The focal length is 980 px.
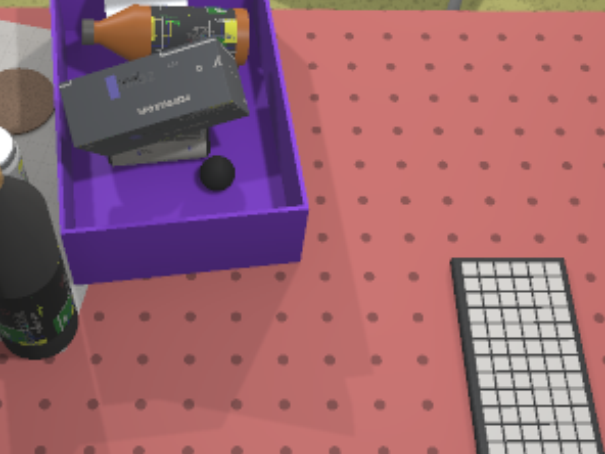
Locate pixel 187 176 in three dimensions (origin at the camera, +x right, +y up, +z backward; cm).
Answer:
(-14.0, 6.1, -117.8)

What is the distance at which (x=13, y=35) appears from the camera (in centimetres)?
126.9

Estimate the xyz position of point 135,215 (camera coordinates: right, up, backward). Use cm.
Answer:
(-19.7, 1.3, -114.6)

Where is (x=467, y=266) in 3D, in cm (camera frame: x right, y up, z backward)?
(18.6, -4.5, -113.3)

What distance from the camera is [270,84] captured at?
1198 mm

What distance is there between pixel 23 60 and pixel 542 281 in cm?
70.0

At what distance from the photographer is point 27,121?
1.199 meters

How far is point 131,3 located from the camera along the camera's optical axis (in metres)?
1.158

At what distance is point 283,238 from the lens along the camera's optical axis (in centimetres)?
108.0

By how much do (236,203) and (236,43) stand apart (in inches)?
7.37

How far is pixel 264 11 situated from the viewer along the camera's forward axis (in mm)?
1184

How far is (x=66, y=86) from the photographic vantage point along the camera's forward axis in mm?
987

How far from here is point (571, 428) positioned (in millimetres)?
1048

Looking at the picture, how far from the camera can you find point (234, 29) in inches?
44.59
